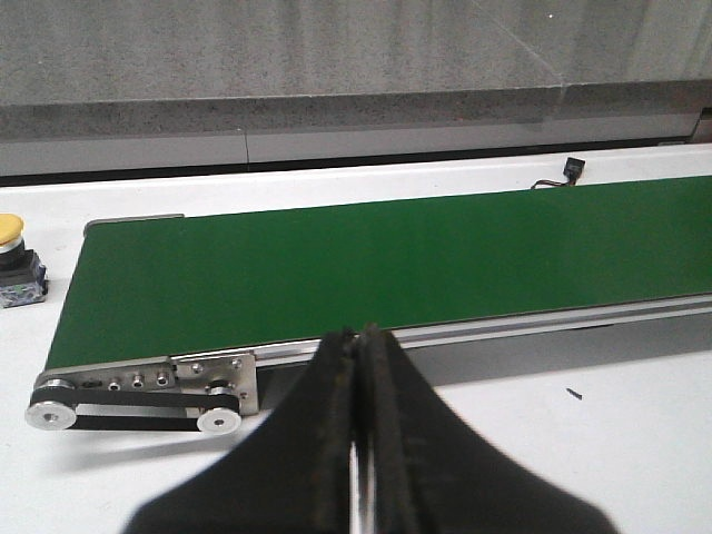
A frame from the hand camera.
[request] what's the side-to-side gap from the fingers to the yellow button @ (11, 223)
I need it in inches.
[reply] 10.7 in to the left, more or less.
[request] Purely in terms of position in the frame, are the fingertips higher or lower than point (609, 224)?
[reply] The fingertips are lower in the frame.
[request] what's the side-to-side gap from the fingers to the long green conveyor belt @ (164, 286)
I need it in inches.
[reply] 5.4 in to the left, more or less.
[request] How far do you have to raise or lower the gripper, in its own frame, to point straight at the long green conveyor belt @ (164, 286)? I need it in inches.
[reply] The gripper should go 3.9 in down.
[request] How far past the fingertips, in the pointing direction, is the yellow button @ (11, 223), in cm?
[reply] I'd say 32.9 cm.
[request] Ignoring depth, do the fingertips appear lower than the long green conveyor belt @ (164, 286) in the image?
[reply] Yes.
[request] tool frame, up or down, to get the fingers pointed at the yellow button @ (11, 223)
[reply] Move the gripper down.
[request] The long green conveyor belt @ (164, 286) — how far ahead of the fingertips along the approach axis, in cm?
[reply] Approx. 27.2 cm.
